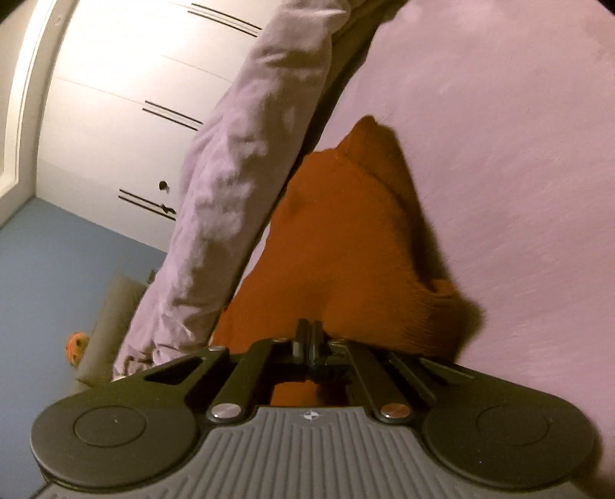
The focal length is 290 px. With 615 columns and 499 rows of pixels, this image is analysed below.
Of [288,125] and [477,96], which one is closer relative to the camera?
[477,96]

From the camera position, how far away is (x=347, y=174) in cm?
15.3

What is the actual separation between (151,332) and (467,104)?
2.973ft

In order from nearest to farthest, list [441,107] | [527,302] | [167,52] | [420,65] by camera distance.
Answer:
1. [527,302]
2. [441,107]
3. [420,65]
4. [167,52]

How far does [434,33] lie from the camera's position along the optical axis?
164 millimetres

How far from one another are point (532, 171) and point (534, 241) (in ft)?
0.093

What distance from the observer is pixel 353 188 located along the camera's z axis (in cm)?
14.5

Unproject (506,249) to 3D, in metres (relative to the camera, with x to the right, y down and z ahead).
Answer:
(0.065, -0.003, 0.079)

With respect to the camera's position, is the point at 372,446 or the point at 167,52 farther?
the point at 167,52

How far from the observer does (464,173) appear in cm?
11.0

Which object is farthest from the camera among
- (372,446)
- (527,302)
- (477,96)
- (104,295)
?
(104,295)

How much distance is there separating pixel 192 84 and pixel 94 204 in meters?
1.394

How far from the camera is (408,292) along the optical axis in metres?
0.089

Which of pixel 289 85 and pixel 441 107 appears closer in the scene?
pixel 441 107

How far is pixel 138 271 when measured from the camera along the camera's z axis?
6.908ft

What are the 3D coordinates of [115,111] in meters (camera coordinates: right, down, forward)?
(-1.472, -1.120, 1.564)

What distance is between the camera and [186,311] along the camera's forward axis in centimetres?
50.6

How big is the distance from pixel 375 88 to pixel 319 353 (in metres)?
0.243

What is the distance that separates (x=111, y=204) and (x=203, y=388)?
2667 mm

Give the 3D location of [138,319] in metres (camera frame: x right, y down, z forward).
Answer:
(-0.557, 0.192, 0.786)

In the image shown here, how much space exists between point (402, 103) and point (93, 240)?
2.688 meters

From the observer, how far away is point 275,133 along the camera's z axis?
33.8 centimetres

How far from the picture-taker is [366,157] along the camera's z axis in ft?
0.500
